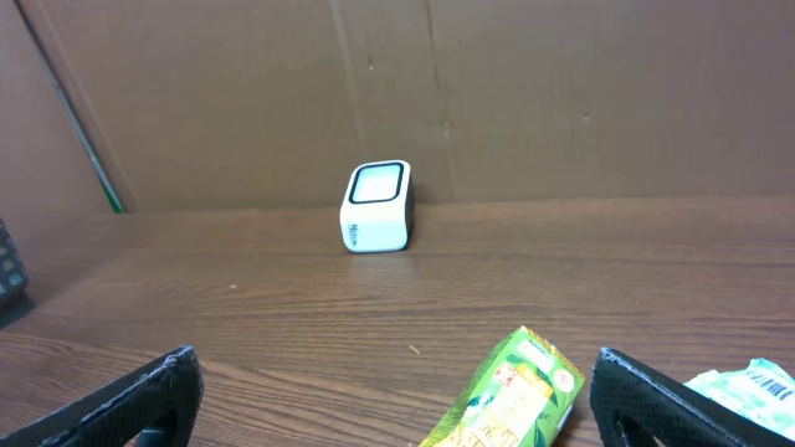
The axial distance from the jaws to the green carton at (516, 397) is eleven centimetres.
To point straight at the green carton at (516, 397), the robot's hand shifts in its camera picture down.
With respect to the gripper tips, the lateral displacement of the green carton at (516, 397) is eight centimetres to the right.
